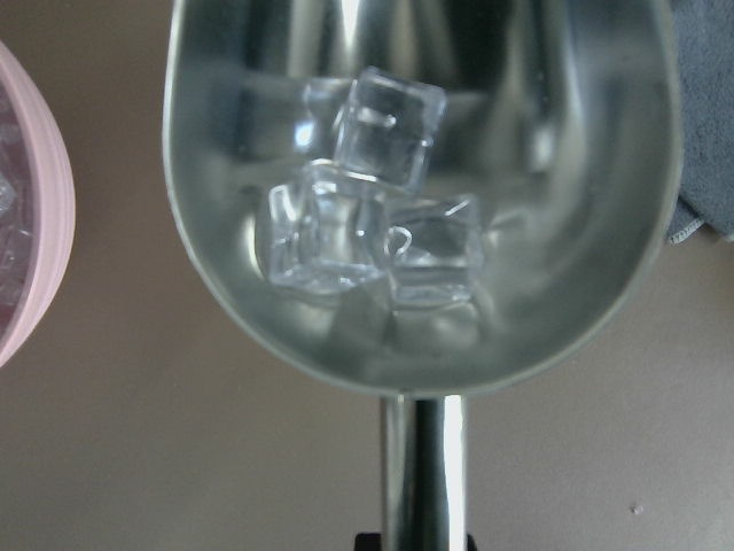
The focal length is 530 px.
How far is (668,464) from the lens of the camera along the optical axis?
1.067 feet

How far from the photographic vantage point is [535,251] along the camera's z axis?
0.20 metres

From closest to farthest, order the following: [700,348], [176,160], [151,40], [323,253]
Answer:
[176,160] < [323,253] < [151,40] < [700,348]

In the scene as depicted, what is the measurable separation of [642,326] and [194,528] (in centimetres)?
28.8

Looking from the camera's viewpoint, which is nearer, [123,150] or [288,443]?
[123,150]

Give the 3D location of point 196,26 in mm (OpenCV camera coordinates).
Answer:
(-50, -72, 154)

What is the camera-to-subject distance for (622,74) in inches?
7.31

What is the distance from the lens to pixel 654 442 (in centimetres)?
32.3

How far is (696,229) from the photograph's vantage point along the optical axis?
0.995ft

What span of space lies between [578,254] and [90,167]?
0.800 feet

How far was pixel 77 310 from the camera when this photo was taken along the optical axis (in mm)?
288

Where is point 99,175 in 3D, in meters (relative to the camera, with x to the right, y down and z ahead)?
(-0.142, -0.052, 0.280)

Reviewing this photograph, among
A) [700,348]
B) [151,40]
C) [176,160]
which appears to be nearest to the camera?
[176,160]

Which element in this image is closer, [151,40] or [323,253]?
[323,253]

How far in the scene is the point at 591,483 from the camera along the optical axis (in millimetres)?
323

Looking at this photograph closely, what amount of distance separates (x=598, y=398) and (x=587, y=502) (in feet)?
0.22

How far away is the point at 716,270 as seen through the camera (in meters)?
0.31

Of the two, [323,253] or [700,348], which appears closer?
[323,253]

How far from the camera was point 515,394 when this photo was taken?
312 mm

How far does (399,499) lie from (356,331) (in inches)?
2.43

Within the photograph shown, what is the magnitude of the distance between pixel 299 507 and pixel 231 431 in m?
0.06

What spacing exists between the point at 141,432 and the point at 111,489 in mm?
38

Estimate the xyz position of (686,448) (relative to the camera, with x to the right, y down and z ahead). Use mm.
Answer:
(195, 107, 325)
